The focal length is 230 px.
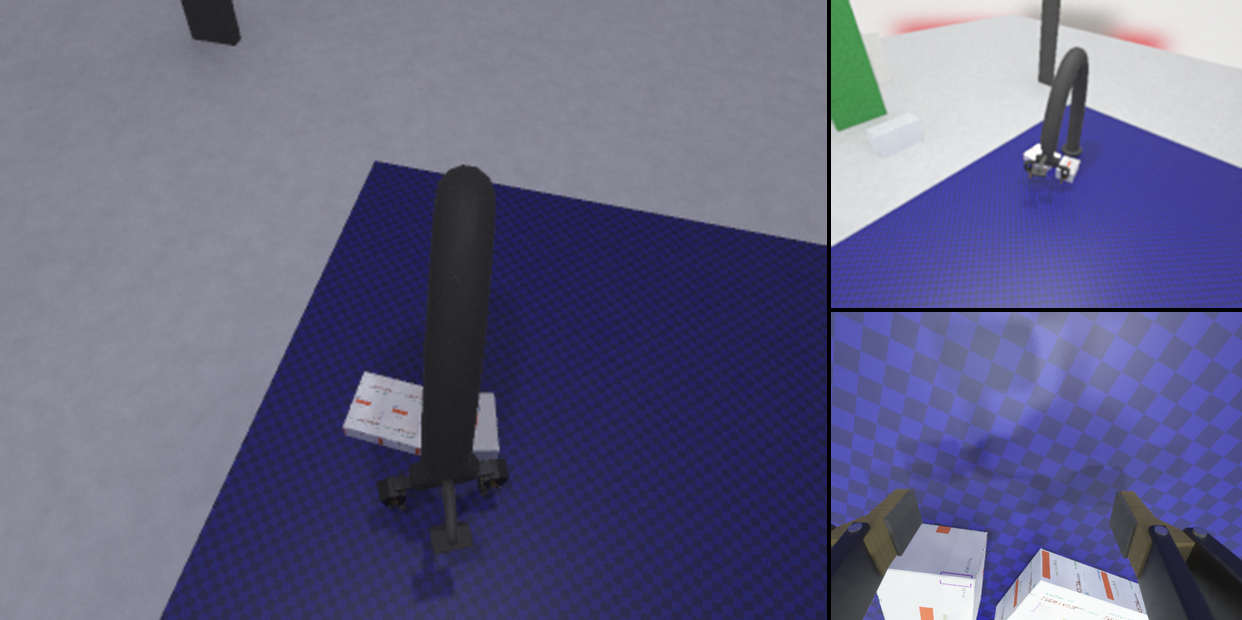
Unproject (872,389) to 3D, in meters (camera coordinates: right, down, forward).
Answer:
(-0.093, -0.043, 0.127)

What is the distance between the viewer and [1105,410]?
132mm

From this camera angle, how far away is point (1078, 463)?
0.150 m

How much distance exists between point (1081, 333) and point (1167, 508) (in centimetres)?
13.5

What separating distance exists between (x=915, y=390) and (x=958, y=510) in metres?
0.089

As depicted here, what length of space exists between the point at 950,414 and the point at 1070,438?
0.243ft

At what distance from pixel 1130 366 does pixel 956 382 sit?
94 mm

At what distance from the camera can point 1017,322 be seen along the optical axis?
110 mm

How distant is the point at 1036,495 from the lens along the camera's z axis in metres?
0.164

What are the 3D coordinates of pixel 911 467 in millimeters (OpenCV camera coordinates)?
(-85, 1, 152)

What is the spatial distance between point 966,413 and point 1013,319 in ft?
0.182

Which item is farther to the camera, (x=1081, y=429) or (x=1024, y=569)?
(x=1024, y=569)

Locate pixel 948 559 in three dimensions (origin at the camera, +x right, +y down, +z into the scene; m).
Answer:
(-0.060, 0.064, 0.155)

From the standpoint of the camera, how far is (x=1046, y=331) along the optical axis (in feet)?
0.367

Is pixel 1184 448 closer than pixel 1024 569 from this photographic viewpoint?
Yes

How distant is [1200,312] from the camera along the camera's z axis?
4.24 inches

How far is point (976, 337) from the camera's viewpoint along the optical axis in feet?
0.372

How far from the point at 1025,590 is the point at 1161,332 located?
195 millimetres

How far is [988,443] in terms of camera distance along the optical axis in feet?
0.469

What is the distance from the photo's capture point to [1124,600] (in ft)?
0.619
